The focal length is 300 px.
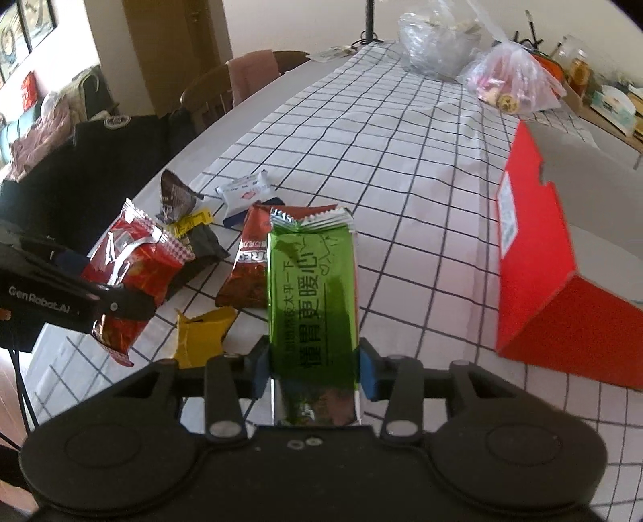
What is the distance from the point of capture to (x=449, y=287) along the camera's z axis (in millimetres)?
238

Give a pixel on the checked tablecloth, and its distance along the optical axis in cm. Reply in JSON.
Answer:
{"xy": [382, 133], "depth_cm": 39.7}

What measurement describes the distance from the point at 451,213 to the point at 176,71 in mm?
2484

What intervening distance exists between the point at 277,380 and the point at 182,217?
23.4 cm

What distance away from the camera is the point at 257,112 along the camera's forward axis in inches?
18.97

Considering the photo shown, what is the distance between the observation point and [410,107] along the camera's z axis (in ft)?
1.479

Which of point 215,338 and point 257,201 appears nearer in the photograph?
point 215,338

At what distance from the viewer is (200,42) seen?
1.862 metres

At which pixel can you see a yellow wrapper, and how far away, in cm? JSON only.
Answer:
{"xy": [201, 333], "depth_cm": 20.2}

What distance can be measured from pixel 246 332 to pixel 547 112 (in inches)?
32.61

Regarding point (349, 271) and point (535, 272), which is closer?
point (349, 271)

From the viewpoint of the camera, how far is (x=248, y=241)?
223 millimetres

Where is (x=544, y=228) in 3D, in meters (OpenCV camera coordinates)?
(0.153, -0.030, 0.156)

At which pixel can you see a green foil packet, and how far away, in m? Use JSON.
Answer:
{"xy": [314, 281], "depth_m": 0.132}

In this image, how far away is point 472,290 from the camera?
0.234 meters

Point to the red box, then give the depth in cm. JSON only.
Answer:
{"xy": [531, 257], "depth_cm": 17.4}

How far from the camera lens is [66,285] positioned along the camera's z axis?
0.108 metres

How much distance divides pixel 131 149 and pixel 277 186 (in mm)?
511

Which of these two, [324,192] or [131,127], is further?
[131,127]

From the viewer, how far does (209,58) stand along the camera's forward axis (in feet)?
6.692

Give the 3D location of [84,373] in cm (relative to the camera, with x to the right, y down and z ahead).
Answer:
(-21.8, 9.4, 20.6)
